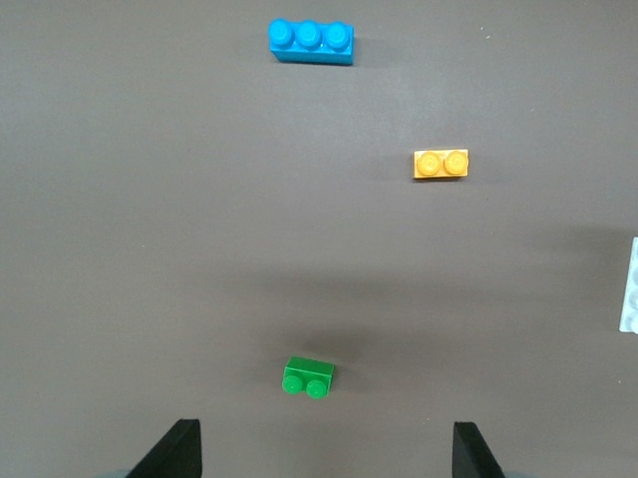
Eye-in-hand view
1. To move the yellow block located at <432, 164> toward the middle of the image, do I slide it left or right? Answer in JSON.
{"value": "left"}
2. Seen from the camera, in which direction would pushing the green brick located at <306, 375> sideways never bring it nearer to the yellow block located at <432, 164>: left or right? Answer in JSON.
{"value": "left"}
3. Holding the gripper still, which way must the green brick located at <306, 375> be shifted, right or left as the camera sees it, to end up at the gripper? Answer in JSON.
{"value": "right"}
